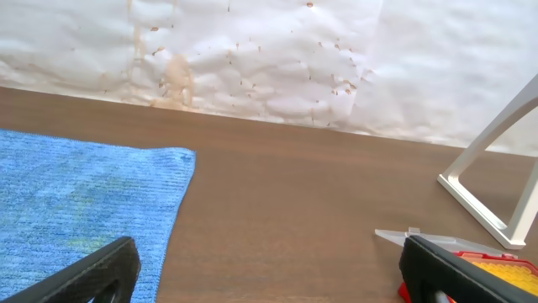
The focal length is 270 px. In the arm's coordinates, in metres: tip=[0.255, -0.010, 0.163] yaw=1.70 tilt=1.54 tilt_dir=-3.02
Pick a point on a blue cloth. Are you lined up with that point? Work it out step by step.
Blue cloth: at (90, 193)
Where the gripper would land if lowered vertically: below the picture
Error right in the picture ≈ -0.203 m
Error up in the picture ≈ 0.191 m
Picture right, in the arm's axes = (cos(yaw), sin(yaw)) = (cos(1.70), sin(1.70)) = (-0.129, 0.992)
Picture up, in the arm's axes = (-sin(yaw), cos(yaw)) = (-0.992, -0.129)
Move = error right * picture right + error up * picture up = -0.203 * (-0.129, 0.992) + 0.191 * (-0.992, -0.129) = (-0.163, -0.226) m
Target = tip + move = (0.255, -0.010) + (-0.163, -0.226) = (0.092, -0.236) m
Distance to move = sqrt((-0.163)^2 + (-0.226)^2) = 0.279 m
Lined up (within 0.02 m)? 0.279 >= 0.02, so no
